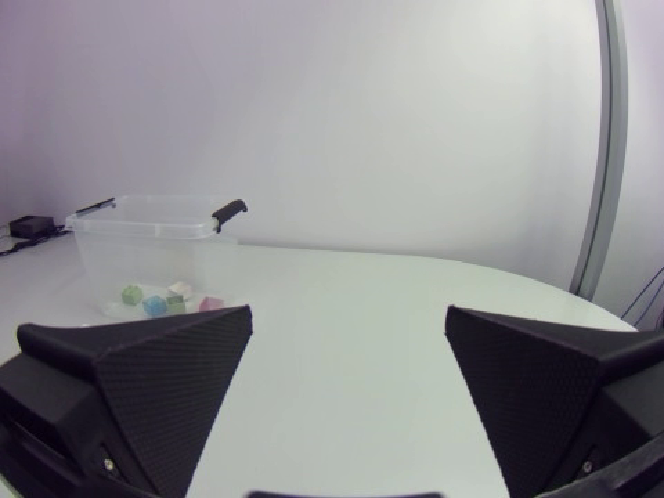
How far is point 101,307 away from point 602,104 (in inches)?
41.92

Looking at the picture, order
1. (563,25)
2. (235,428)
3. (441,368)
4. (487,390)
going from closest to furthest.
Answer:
1. (487,390)
2. (235,428)
3. (441,368)
4. (563,25)

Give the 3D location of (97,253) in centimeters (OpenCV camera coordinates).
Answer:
(-36.2, 1.3, 38.7)

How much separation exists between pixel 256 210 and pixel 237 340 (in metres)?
0.743

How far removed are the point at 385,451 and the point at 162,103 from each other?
0.918m

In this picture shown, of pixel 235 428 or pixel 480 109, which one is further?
pixel 480 109

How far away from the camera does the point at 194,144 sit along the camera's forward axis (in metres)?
0.755

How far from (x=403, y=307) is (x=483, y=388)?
48.1cm

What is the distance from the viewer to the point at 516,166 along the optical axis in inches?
27.83

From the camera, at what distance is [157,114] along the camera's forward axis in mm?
728

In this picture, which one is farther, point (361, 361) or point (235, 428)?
point (361, 361)

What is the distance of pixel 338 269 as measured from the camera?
2.298ft

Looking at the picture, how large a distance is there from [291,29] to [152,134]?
1.563 ft

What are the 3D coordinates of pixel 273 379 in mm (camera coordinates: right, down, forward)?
(-75, 163, 365)

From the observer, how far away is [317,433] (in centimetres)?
28.8

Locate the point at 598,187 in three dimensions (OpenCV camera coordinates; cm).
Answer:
(57.8, -12.7, 49.5)

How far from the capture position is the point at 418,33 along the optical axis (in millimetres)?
614

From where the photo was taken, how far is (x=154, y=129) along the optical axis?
74.4cm

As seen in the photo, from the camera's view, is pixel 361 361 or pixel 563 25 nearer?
pixel 361 361

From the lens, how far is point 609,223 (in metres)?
0.482

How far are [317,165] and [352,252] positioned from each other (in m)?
0.235

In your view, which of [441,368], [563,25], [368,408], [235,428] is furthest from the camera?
[563,25]

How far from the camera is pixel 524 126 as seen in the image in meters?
0.666
